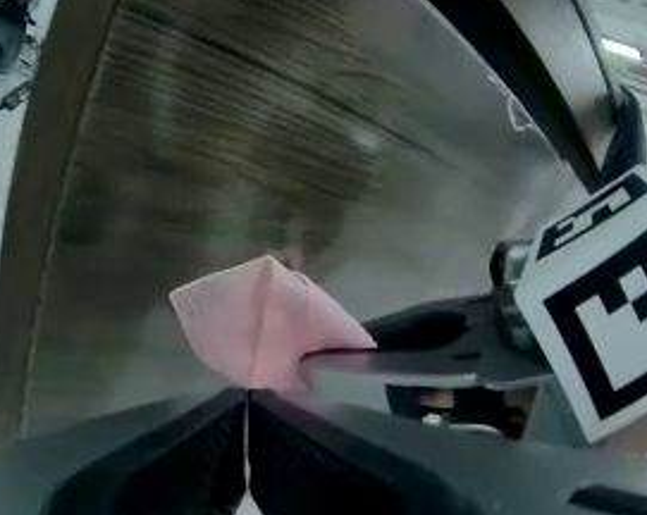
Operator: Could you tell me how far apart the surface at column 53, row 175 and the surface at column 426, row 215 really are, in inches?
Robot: Roughly 8.3 inches.
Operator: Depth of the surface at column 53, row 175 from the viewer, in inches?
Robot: Roughly 4.1 inches.
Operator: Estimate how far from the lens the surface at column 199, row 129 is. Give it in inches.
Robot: Roughly 4.9 inches.
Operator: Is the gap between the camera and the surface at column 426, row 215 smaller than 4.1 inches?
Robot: Nope.
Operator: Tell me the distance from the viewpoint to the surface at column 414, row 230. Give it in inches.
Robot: Roughly 9.5 inches.
